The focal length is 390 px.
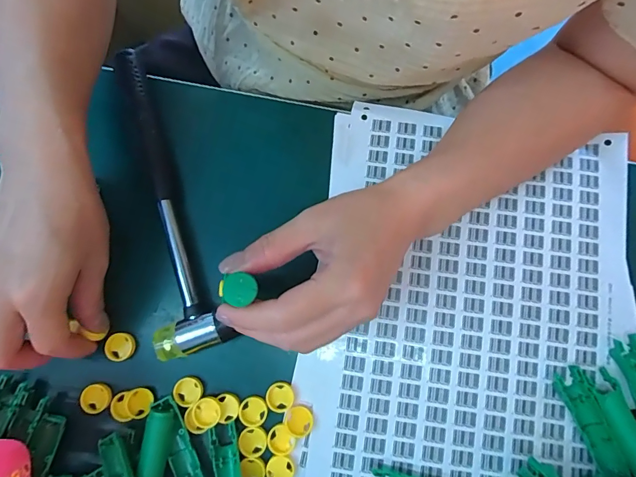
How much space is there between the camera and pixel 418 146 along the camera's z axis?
306 mm

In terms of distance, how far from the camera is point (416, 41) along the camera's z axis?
0.228 metres

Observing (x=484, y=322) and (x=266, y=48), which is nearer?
(x=484, y=322)

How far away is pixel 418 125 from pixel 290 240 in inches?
6.29

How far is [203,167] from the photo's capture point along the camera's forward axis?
31.0 cm

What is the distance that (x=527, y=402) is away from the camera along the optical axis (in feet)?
0.896

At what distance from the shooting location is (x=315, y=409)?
276 millimetres

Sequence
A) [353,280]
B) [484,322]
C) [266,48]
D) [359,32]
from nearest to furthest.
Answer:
[353,280], [359,32], [484,322], [266,48]

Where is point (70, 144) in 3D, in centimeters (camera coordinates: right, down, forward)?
(-14.6, -5.6, 23.2)

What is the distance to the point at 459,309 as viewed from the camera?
0.284 meters

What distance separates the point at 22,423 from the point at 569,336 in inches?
15.34

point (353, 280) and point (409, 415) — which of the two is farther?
point (409, 415)

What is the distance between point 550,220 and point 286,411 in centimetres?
23.8

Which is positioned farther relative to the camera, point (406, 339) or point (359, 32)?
point (406, 339)

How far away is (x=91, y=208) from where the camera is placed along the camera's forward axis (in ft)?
0.791

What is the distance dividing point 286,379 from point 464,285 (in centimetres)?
14.7

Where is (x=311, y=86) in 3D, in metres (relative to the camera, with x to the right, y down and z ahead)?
(-0.006, -0.133, 0.343)

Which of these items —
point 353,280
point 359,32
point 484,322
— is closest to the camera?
point 353,280

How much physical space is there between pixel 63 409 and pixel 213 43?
347 mm

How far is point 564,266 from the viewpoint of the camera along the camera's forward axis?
289 millimetres

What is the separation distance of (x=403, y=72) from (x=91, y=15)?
8.13 inches

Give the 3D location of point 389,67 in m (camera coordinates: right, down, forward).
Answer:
(0.048, -0.116, 0.267)

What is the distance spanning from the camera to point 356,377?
27.9 cm
